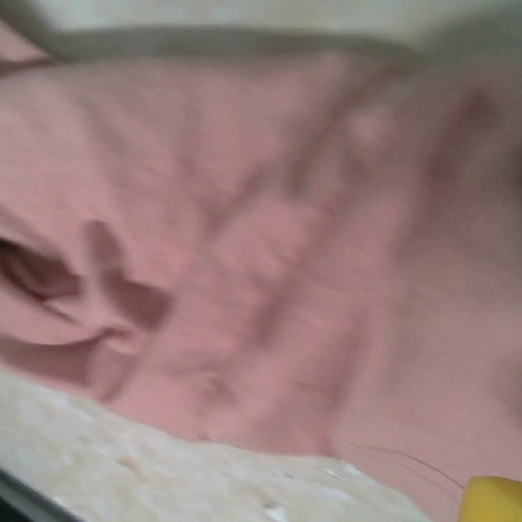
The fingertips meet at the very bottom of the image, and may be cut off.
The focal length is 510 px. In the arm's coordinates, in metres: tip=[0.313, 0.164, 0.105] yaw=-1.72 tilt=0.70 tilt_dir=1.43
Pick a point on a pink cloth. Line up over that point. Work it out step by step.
Pink cloth: pixel (279, 255)
Spot straight below the gripper: (351, 383)
Gap right in the image ~ -0.031 m
Gap up in the image ~ 0.025 m
Image right, in the arm's axes = (cos(yaw), sin(yaw)) = (cos(-1.72), sin(-1.72)) = (-0.149, -0.989)
Image up, in the arm's axes = (-sin(yaw), cos(yaw)) = (0.989, -0.149)
Move = gap right * image right + gap up * image up = -0.031 * (-0.149, -0.989) + 0.025 * (0.989, -0.149) = (0.029, 0.027) m
New position = tip + move = (0.313, 0.164) + (0.029, 0.027) = (0.342, 0.191) m
Distance to move = sqrt(0.029**2 + 0.027**2) = 0.040 m
Lined up before the move (within 0.02 m)? 0.040 >= 0.02, so no
